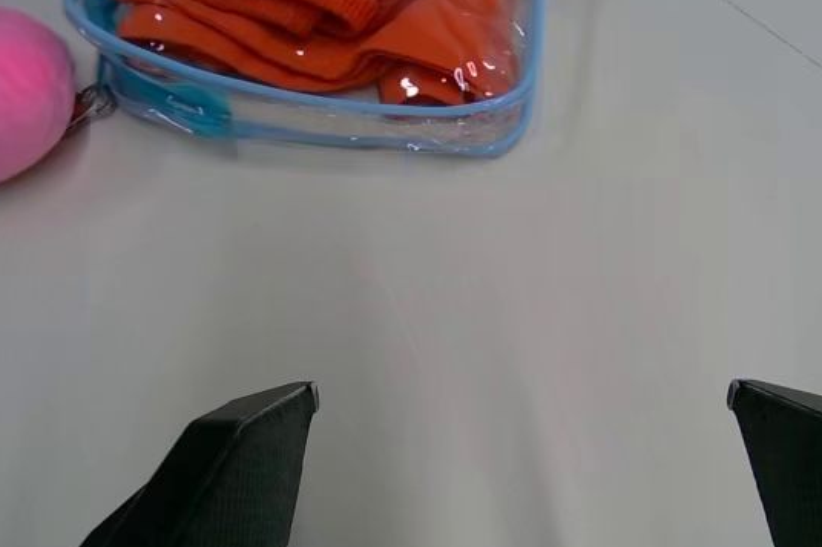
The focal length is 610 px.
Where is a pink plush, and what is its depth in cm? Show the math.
Position in the image: (25, 95)
Edges: (34, 19), (34, 163)
Apparent size = 163 - 19 = 144 px
Actual size ≈ 5.0 cm
Depth = focal length * actual size / apparent size = 610 * 5.0 / 144 = 21.2 cm
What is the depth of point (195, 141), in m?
0.265
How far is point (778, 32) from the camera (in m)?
0.333
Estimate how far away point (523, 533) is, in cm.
19.1
